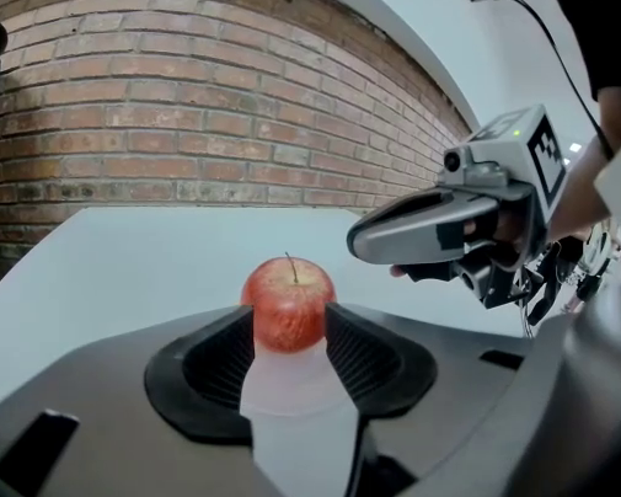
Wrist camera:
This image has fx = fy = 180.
From where the picture was taken, the red brick wall near (209, 105) is about 311 millimeters away.
The photo places the surface at (272, 176) at a depth of 482 millimeters.
The photo places the surface at (242, 274) at a depth of 256 millimeters.
Relative to the camera, the surface at (417, 236) sits at a depth of 110 millimeters.
The surface at (336, 217) appears at a camera distance of 574 millimeters.
Between the surface at (303, 316) and the surface at (214, 97), the one lying at greater depth is the surface at (214, 97).
In camera coordinates, the surface at (454, 139) has a depth of 967 millimeters.
The distance from the surface at (214, 97) to the red brick wall near (209, 105) is 21 millimeters.
